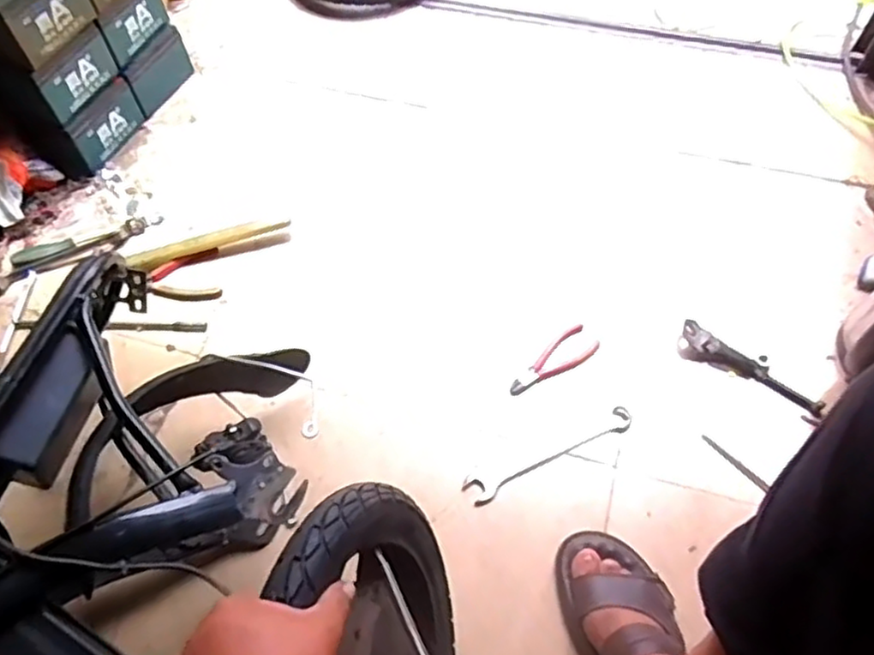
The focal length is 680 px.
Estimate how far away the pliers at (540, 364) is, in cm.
93.6
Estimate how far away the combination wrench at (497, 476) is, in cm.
87.1
